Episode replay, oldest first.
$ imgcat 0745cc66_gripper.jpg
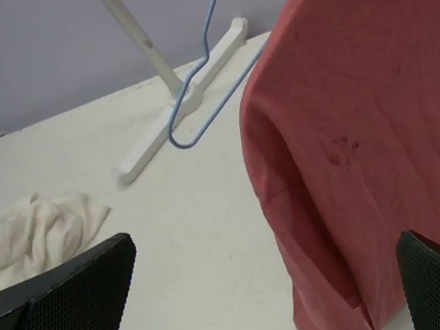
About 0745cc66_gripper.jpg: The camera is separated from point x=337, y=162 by 284 mm.
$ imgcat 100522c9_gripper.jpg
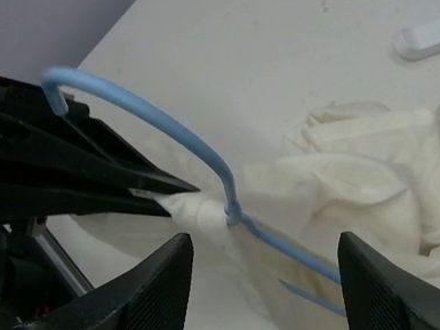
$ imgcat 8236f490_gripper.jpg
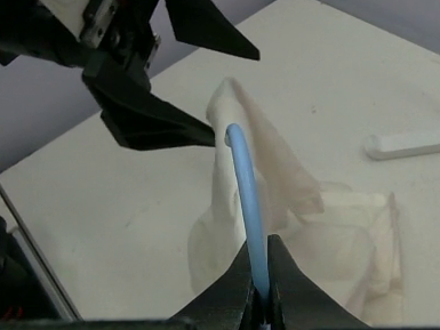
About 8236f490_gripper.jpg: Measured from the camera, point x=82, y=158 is 784 mm away.
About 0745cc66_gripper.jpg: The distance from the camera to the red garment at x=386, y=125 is 296 mm.
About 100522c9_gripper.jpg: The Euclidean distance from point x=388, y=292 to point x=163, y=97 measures 569 mm.
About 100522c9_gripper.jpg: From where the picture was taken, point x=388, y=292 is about 91 mm away.
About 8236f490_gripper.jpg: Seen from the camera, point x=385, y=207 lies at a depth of 581 mm.
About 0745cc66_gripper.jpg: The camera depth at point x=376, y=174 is 305 mm.
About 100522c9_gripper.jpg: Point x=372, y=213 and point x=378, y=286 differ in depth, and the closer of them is point x=378, y=286.
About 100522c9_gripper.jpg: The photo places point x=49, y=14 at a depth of 723 mm.
